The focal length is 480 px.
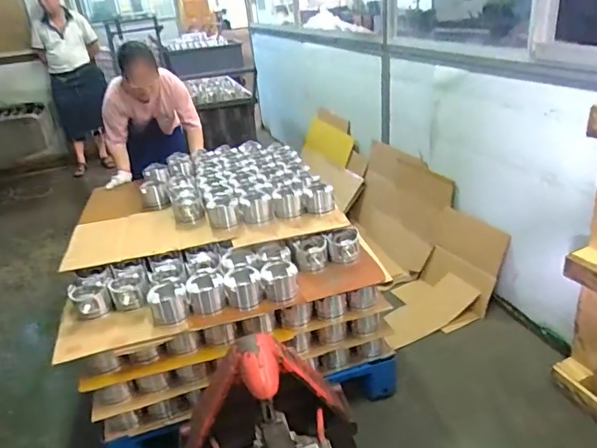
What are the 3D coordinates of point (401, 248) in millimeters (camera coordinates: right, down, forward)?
(544, 127, 2537)

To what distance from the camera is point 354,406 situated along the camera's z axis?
5.439 ft

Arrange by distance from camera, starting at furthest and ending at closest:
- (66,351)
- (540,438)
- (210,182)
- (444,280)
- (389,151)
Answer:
(389,151)
(444,280)
(210,182)
(540,438)
(66,351)

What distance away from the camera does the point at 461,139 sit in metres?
2.173

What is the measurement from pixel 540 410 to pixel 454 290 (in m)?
0.657

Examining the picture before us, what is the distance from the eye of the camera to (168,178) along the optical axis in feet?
6.613

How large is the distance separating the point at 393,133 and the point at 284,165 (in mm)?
904

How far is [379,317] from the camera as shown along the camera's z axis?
1.637m

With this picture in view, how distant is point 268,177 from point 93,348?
2.932 feet

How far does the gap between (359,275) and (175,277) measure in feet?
1.903

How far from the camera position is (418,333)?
221.8cm

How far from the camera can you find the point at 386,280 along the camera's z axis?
1.535 metres

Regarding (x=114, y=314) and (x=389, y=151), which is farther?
(x=389, y=151)

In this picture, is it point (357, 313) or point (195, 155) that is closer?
point (357, 313)

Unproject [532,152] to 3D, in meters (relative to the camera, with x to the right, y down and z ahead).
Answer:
(0.890, -0.271, 1.829)

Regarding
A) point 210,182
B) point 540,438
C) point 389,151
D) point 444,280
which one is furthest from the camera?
point 389,151

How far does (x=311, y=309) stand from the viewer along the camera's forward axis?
152.8 cm

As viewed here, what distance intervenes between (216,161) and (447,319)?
124.6 centimetres

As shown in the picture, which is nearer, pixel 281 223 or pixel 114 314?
pixel 114 314

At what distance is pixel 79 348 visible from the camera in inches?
54.25

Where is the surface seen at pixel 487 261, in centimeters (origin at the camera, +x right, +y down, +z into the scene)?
(81.7, 16.1, 208.3)

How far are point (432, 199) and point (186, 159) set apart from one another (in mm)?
1193

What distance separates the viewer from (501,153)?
1995mm
